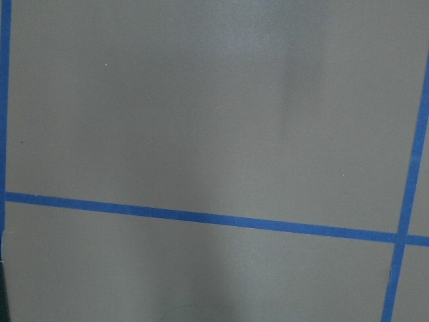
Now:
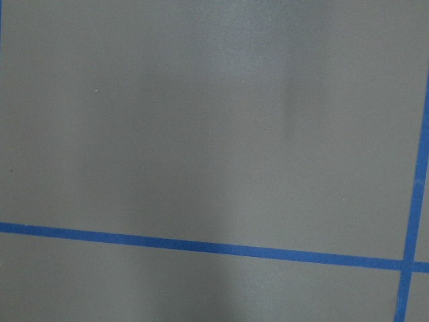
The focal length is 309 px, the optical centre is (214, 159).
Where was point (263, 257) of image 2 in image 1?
[265, 229]
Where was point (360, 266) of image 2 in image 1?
[356, 239]
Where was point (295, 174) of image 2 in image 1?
[298, 150]
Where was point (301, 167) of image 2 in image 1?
[304, 143]
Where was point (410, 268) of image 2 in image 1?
[404, 241]
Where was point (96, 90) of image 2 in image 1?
[105, 64]
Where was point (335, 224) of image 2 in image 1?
[334, 198]
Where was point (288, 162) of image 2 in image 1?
[291, 138]
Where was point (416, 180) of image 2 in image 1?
[412, 158]
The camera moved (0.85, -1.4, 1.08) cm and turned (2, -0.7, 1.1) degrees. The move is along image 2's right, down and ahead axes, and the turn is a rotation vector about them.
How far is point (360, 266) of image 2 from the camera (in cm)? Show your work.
Same point in image 1: (356, 239)
Lens distortion: small
Without the rotation = (356, 239) rotated by (-2, 0.7, -1.1) degrees = (364, 248)
Shift in y = 248 - 266 = -18 px
Pixels from centre = 248 - 159 = 89 px
Depth = (focal length × move down - pixels from centre × move ahead) / shift = (309 × (-1.4) - 89 × 1.08) / (-18) = (-432.6 - 96.12) / (-18) = -528.72 / (-18) = 29.4 cm
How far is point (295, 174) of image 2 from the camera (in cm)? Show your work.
Same point in image 1: (298, 150)
Lens distortion: small
Without the rotation = (298, 150) rotated by (-2, 0.7, -1.1) degrees = (302, 159)
Shift in y = 159 - 174 = -15 px
Pixels from centre = 159 - 159 = 0 px
Depth = (focal length × move down - pixels from centre × move ahead) / shift = (309 × (-1.4) - 0 × 1.08) / (-15) = (-432.6 - 0) / (-15) = -432.6 / (-15) = 28.8 cm
